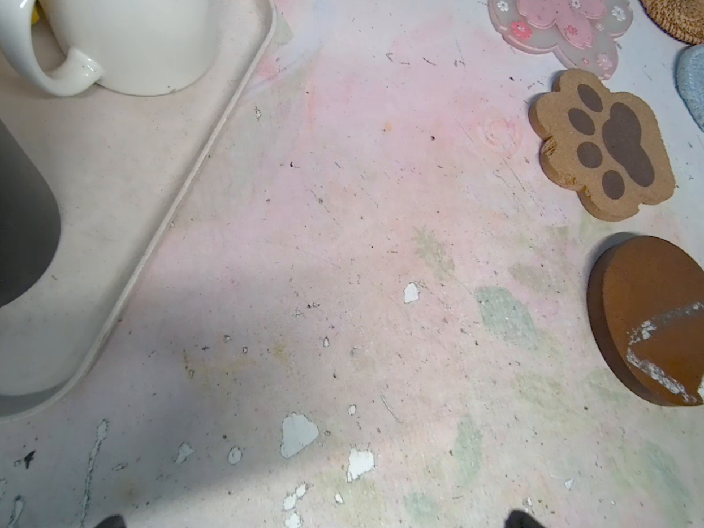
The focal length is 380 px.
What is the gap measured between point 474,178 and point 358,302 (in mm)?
121

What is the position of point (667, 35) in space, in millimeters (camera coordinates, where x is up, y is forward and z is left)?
(194, 403, -287)

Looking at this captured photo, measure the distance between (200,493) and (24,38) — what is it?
0.612 feet

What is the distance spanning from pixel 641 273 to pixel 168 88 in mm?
319

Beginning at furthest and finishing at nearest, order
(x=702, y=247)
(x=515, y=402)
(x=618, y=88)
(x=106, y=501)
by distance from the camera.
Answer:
(x=618, y=88) > (x=702, y=247) > (x=515, y=402) > (x=106, y=501)

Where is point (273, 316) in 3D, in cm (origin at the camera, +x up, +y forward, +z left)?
(-2.6, 19.5, 4.2)

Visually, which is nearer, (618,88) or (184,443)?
(184,443)

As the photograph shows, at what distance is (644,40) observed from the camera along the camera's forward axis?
0.387 meters

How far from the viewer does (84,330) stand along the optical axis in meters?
0.162

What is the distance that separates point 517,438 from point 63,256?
0.257 metres

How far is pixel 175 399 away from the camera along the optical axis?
168 millimetres

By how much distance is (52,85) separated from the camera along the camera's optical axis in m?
0.161

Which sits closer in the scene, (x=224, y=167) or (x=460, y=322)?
(x=224, y=167)

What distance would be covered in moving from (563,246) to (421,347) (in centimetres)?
13.3

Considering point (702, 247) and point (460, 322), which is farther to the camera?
point (702, 247)

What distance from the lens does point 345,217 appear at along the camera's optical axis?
0.746 feet

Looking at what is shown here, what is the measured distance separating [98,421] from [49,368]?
31 mm

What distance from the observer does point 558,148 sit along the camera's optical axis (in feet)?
0.980

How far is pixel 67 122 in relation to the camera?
0.188 metres

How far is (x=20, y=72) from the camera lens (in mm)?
150

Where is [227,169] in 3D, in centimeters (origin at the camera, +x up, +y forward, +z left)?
(4.8, 21.1, 7.1)

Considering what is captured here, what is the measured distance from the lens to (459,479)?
0.665 ft

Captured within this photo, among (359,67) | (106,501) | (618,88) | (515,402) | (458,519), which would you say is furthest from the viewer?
(618,88)
